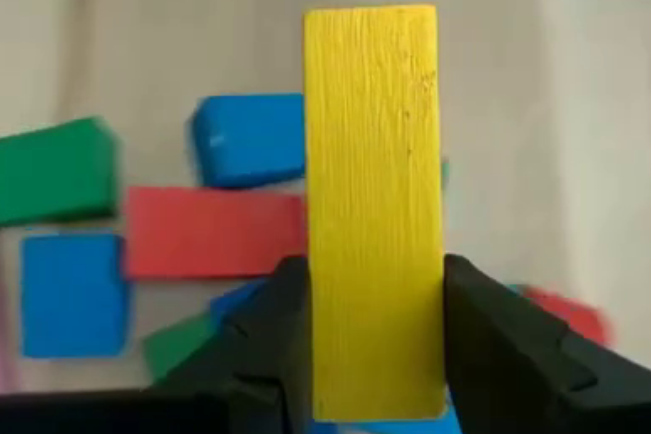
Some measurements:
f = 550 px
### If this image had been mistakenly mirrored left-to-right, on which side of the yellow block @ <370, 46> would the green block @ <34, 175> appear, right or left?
right

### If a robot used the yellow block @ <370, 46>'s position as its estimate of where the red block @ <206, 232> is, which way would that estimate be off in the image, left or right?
right

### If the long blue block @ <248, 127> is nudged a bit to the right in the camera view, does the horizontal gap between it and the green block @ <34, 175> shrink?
no

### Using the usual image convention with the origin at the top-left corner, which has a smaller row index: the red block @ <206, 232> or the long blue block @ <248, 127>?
the long blue block

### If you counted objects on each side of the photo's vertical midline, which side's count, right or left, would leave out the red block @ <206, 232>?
right

